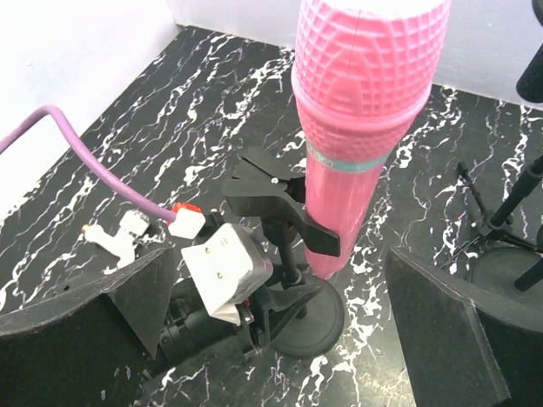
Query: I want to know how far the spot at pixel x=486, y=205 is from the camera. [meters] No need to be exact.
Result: roughly 0.53 m
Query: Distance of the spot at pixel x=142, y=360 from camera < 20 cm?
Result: yes
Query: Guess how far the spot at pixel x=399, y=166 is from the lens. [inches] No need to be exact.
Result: roughly 23 in
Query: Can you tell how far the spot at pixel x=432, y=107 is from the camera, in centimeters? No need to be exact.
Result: roughly 64 cm
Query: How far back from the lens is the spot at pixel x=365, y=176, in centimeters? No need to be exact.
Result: roughly 16 cm
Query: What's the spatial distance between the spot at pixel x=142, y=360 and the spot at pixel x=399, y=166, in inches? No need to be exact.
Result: roughly 21 in
